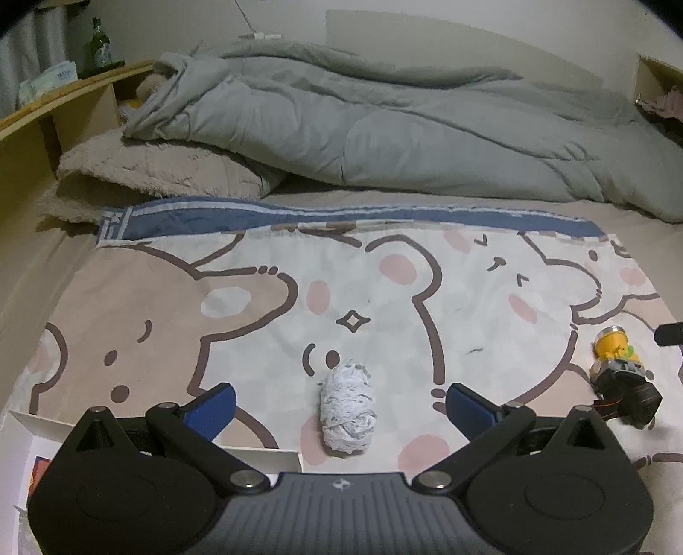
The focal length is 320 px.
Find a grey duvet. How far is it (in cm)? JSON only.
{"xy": [384, 128], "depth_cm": 54.9}
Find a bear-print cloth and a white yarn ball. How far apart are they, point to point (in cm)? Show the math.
Bear-print cloth: pixel (384, 299), depth ≈ 37.1 cm
White yarn ball: pixel (348, 421), depth ≈ 24.4 cm
Difference in the image plane ≈ 11.1 cm
Depth difference = 37.1 - 24.4 = 12.7 cm
Total distance = sqrt(difference in the image plane^2 + depth difference^2) = sqrt(11.1^2 + 12.7^2) = 16.9 cm
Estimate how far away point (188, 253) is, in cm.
41.1
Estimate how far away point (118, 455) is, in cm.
6.0
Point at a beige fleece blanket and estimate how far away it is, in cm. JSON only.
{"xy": [150, 179], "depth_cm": 42.4}
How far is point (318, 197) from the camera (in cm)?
57.4
